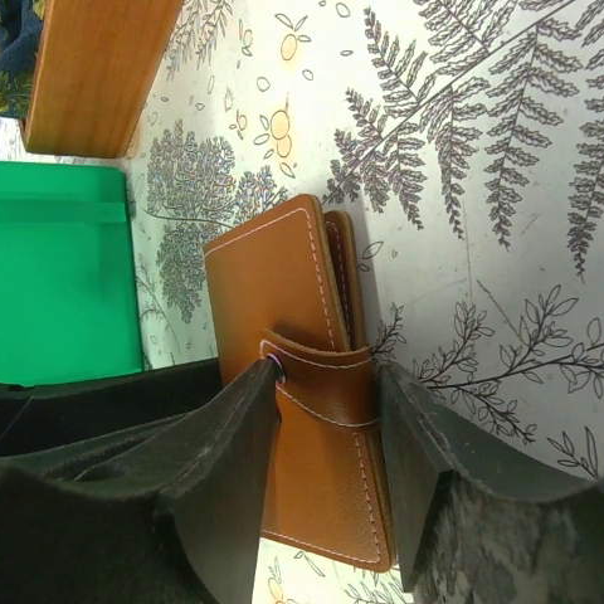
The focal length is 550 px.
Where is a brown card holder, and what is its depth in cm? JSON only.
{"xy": [283, 269], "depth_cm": 15.8}
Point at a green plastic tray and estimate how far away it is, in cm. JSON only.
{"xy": [38, 246], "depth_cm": 26.6}
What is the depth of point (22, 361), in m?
0.262
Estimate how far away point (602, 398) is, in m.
0.107
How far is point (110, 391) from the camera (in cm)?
19.8
